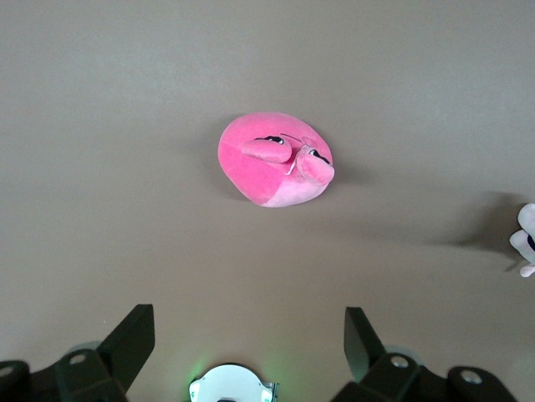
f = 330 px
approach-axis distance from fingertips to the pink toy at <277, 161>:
0.251 m
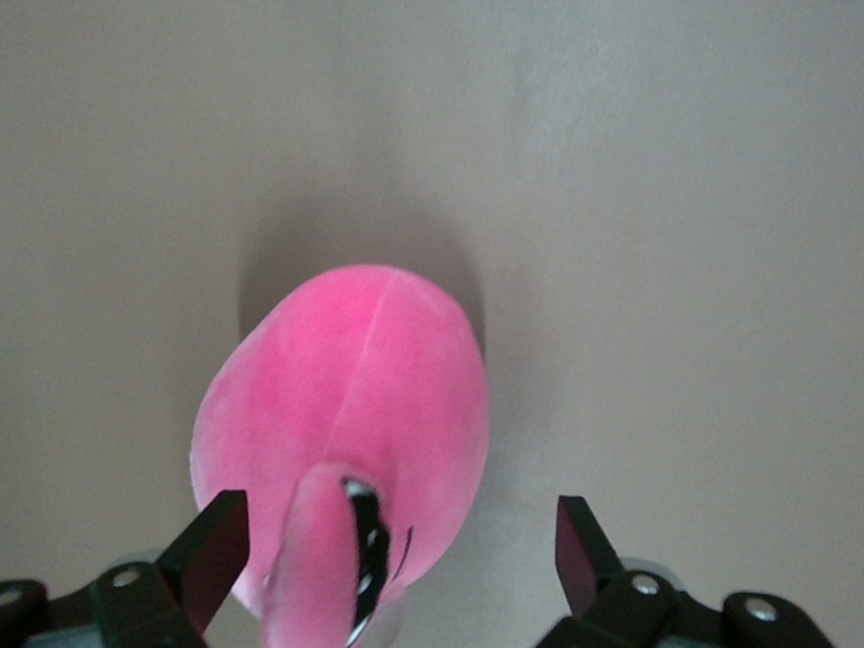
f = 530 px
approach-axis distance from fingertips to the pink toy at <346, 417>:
0.028 m
